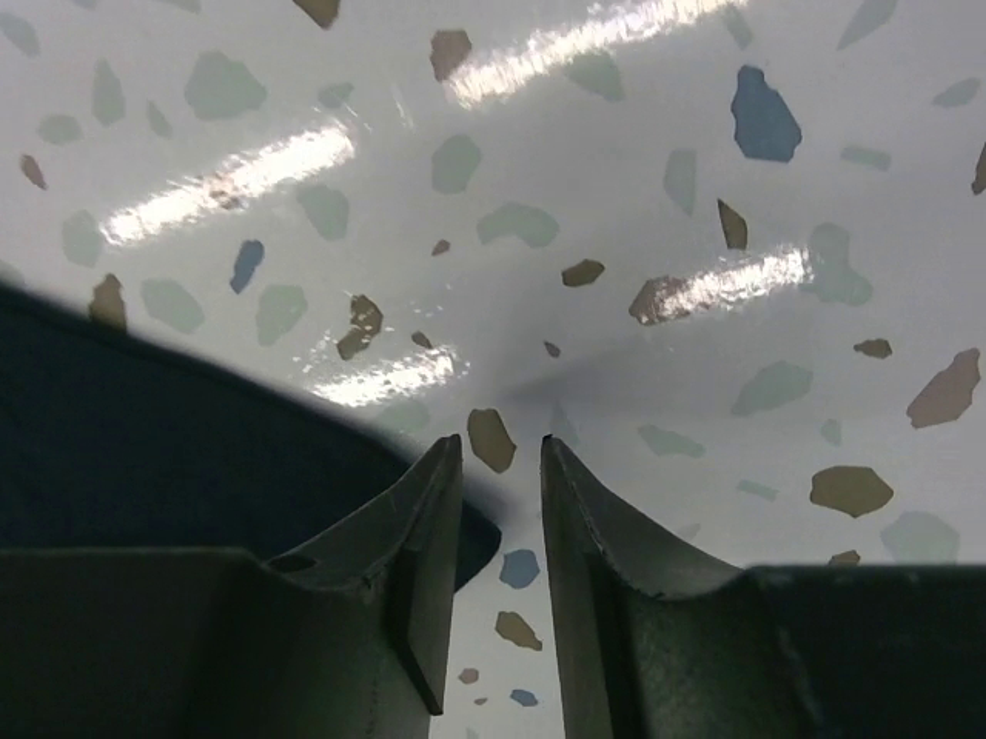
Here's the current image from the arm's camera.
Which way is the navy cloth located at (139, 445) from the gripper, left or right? Left
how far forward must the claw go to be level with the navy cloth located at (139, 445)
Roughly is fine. ~2 cm
